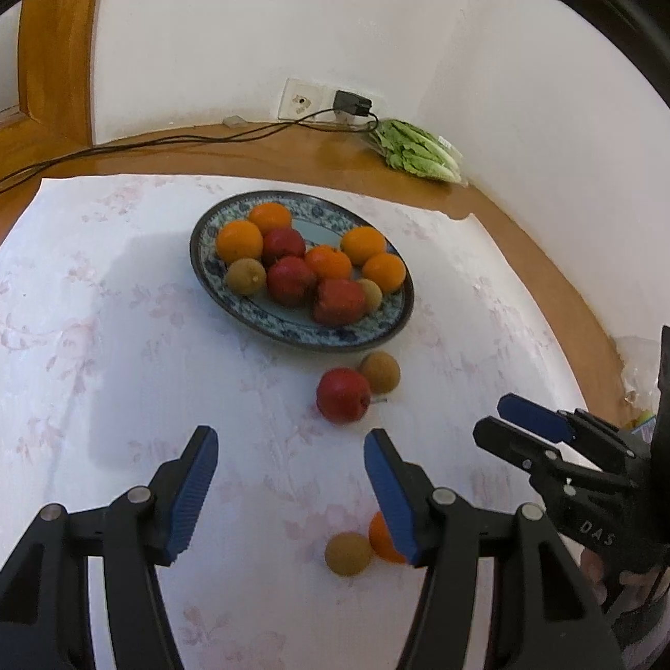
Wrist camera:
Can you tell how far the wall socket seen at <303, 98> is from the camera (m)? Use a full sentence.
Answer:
The estimated depth of the wall socket seen at <303, 98> from the camera is 0.453 m.
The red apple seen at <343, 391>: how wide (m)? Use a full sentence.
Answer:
The red apple seen at <343, 391> is approximately 0.030 m in width.
